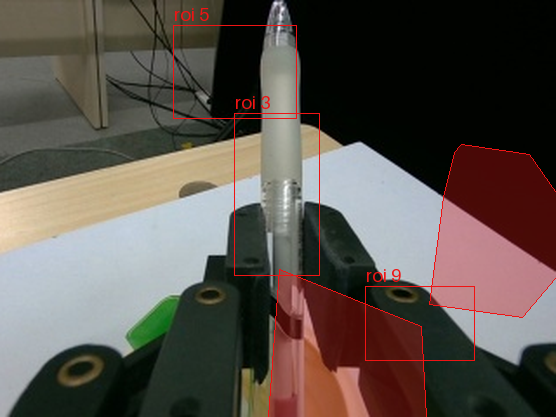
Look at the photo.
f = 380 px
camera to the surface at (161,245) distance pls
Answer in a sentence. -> I'd say 0.307 metres.
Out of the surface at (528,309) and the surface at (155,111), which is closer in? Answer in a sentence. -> The surface at (528,309) is closer to the camera.
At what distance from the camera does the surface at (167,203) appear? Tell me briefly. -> About 0.347 metres.
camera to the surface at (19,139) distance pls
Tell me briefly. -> 1.440 metres from the camera.
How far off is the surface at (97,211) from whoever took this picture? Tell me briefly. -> 0.347 metres, roughly.
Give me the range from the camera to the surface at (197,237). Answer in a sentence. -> The camera is 0.324 metres from the surface at (197,237).
